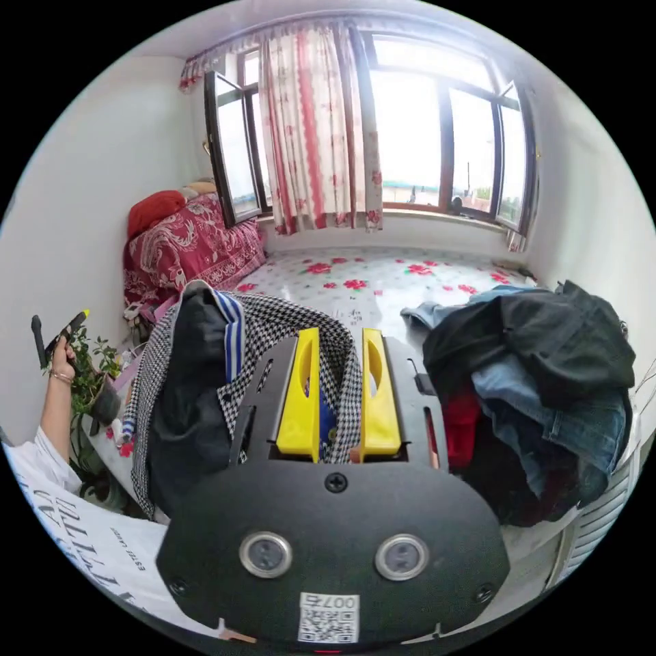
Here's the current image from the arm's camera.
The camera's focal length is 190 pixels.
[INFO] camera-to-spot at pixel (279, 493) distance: 1.6 inches
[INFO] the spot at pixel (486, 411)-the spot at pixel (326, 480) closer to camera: The spot at pixel (326, 480)
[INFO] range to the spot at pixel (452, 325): 23.2 inches
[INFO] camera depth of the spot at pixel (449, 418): 17.8 inches
